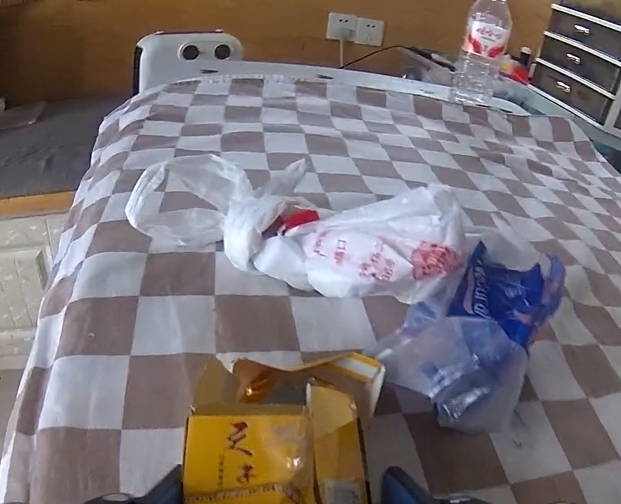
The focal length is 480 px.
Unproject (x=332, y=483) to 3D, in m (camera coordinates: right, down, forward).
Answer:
(0.006, 0.061, 0.117)

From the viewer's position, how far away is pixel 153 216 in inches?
10.15

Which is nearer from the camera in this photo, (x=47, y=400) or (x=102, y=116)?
(x=47, y=400)

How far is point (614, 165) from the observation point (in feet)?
3.660

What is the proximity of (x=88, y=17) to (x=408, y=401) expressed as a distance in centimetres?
136.0

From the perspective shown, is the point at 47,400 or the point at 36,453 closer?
the point at 36,453

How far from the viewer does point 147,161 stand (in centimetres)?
36.7

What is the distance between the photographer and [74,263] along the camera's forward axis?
257mm

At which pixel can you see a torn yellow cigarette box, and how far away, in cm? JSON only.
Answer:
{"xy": [278, 475], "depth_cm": 11.6}

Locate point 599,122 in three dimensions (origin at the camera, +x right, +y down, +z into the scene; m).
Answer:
(0.722, -0.373, 1.035)

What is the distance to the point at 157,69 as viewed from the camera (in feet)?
2.999

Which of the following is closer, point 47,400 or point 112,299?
point 47,400

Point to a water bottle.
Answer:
(482, 39)

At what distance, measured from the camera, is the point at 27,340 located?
3.291 feet

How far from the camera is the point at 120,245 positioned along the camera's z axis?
0.264 m

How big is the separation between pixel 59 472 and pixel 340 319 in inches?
5.79

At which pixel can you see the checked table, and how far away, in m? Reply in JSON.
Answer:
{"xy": [418, 154], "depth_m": 0.468}

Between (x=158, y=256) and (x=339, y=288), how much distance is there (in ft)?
0.354

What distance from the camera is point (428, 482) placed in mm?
162

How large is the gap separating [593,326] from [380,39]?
129.6 centimetres
